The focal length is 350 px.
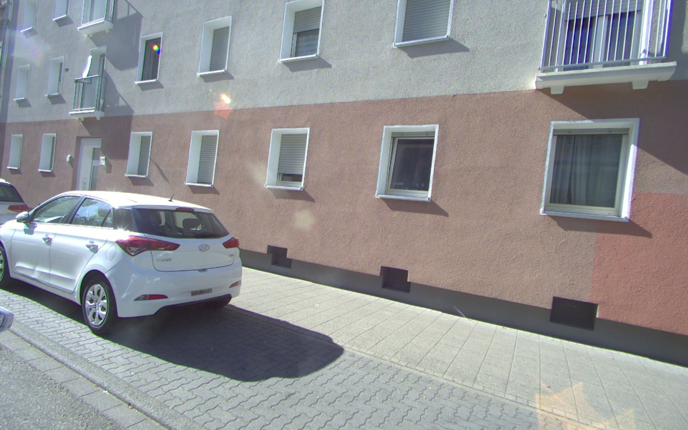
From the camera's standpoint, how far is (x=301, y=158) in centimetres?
816

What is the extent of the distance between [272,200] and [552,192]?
5571 millimetres

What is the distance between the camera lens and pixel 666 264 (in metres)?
4.79

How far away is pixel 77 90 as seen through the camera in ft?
41.2

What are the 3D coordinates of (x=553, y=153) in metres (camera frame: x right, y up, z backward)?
(3.43, 1.13, -5.83)

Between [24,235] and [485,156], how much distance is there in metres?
6.78

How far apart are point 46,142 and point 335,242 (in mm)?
13756

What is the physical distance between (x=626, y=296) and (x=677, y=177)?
1686 millimetres

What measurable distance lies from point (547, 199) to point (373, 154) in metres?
3.13

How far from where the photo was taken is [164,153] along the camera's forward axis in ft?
33.2

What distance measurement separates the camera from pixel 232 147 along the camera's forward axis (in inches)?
346

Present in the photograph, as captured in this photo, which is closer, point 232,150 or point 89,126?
point 232,150

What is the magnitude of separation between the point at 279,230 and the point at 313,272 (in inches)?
47.1

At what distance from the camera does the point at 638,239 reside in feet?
16.2

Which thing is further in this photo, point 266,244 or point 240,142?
point 240,142

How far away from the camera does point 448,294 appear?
6.31m

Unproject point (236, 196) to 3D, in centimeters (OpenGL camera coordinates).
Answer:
(-269, 65, -868)

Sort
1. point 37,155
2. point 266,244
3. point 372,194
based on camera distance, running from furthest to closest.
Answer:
point 37,155 > point 266,244 > point 372,194

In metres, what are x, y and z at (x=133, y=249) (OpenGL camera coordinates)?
(-2.21, -0.25, -3.69)

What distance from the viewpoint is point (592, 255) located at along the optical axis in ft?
17.0

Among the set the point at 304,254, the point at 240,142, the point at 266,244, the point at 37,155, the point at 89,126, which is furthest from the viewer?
the point at 37,155

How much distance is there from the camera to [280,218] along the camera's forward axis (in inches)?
314
